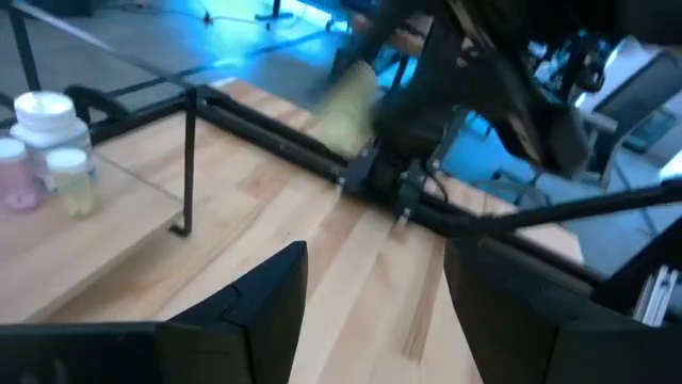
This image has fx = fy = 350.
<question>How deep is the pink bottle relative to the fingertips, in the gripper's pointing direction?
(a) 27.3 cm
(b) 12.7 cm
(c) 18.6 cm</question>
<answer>(c)</answer>
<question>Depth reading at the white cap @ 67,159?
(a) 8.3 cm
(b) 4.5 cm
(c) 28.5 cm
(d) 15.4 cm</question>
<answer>(c)</answer>
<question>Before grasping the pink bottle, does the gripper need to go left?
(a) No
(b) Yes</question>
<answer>(b)</answer>
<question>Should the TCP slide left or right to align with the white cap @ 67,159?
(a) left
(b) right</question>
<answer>(a)</answer>
